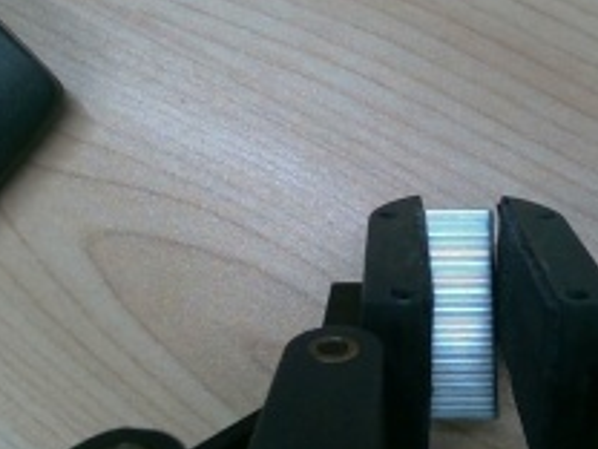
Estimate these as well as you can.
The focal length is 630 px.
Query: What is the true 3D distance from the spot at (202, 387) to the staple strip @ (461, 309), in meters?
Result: My estimate is 0.052 m.
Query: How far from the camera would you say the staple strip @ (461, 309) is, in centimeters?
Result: Depth: 9.0 cm.
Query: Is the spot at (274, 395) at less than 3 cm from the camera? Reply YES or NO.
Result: NO
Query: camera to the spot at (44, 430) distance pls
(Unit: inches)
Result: About 4.7 in from the camera.
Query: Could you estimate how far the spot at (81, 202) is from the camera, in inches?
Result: Close to 5.2 in.
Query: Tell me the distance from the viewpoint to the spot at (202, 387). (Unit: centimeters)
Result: About 11.8 cm.
